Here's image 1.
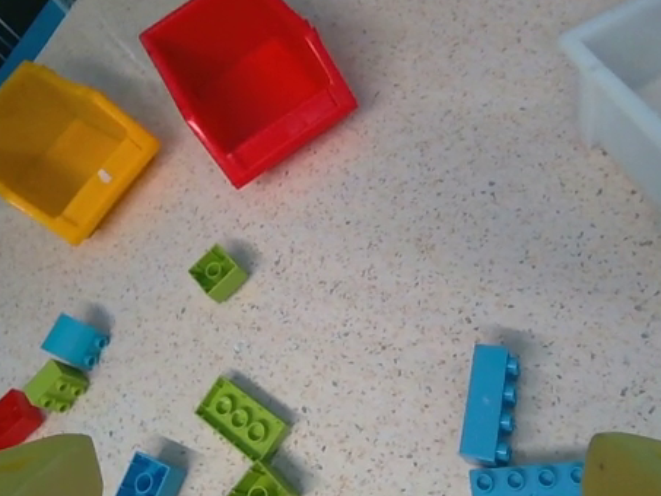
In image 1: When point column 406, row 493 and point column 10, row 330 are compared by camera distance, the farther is point column 10, row 330.
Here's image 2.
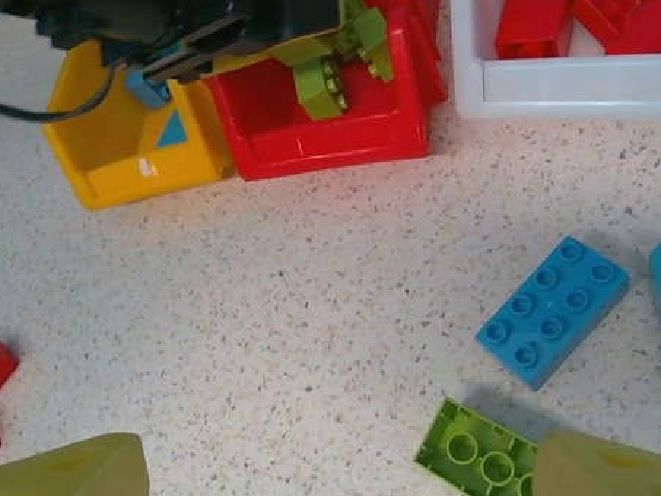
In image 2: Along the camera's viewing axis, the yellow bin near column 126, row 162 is 38.7 centimeters out.
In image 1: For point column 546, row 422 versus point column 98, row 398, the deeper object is point column 98, row 398.
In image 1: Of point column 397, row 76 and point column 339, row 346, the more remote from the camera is point column 397, row 76.
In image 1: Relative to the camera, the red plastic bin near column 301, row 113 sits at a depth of 45.3 centimeters.
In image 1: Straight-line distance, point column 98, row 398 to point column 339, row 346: 19.9 centimeters.
